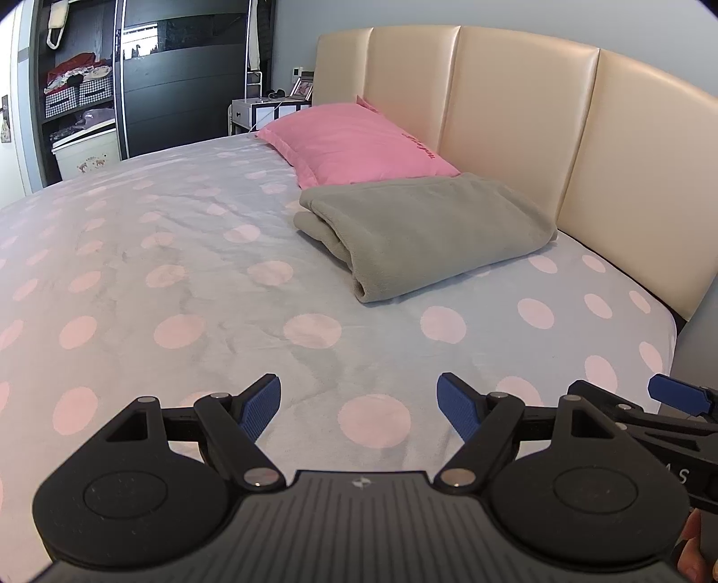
camera-to-pink pillow distance: 868 mm
the folded grey blanket near (422,229) distance to camera: 570 mm
polka-dot bed sheet (x, y): (180,269)
the headboard near (507,112) depth estimate: 792 mm
